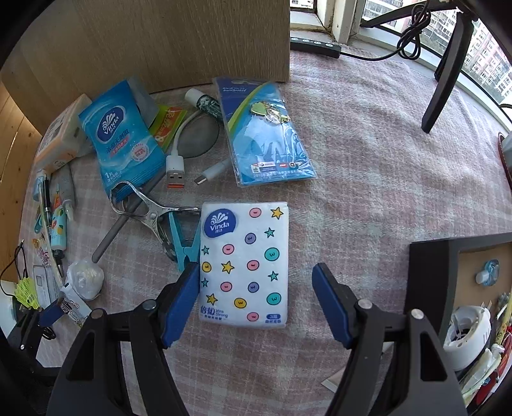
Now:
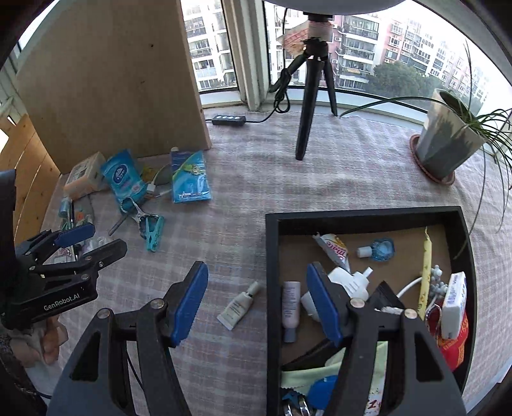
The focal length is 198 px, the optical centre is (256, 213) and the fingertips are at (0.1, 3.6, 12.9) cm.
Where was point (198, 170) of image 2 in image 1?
[279, 116]
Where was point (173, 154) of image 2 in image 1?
[222, 83]
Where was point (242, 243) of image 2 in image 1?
[375, 270]
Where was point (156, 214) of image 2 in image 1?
[194, 206]
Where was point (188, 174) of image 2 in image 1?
[261, 121]
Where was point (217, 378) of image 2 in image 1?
out of view
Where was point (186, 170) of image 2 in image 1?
[254, 113]
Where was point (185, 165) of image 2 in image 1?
[251, 103]
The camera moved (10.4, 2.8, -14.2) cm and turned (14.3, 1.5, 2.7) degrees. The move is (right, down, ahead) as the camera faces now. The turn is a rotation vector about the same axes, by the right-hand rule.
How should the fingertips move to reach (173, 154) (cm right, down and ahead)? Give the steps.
Same point in image 1: (222, 83)
Lens distortion: too large to triangulate
Depth by eye ≈ 30.0 cm
Right of the camera ≈ -13.9 cm
Down from the camera ≈ -9.8 cm
Offset = (right, down, depth) − fingertips = (-13.9, -9.8, 30.0) − (0.1, 3.6, 12.9) = (-14.0, -13.4, 17.1) cm
Between the fingers? no
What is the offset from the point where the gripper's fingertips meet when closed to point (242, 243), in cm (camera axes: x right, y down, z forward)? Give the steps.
Same point in image 1: (375, 270)
Lens distortion: too large to triangulate
Depth by eye ≈ 25.0 cm
Right of the camera = (x − centre x) × depth / focal length = (242 − 256) × 25.0 / 198 = -1.8 cm
Down from the camera = (y − centre y) × depth / focal length = (243 − 213) × 25.0 / 198 = 3.8 cm
Offset = (right, down, depth) − fingertips = (-1.8, 3.8, 25.0) − (0.1, 3.6, 12.9) = (-1.9, 0.2, 12.1) cm
Between the fingers? no
